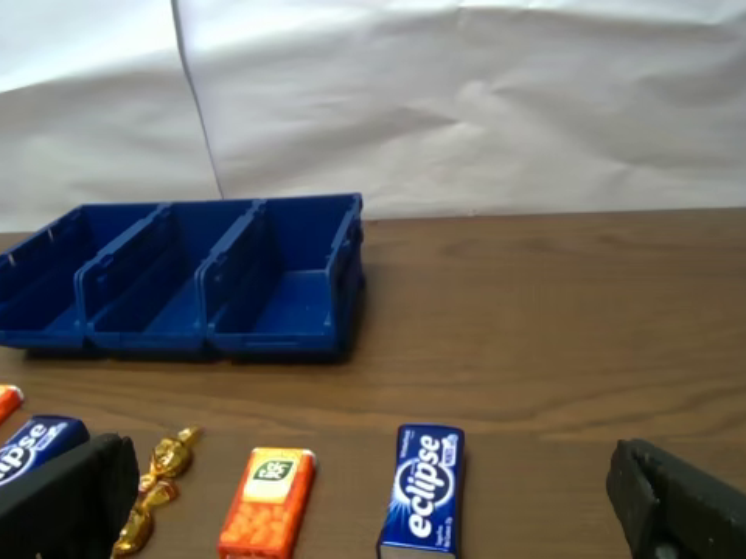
Lining up the fingers on the blue pack at (423,506) means moving them 21 mm to the right and 143 mm down.
Straight-line range from the fingertips to the blue tray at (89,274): 370 mm.
Looking down the gripper's axis, the fingertips are behind the blue pack at (423,506) by 97 mm.
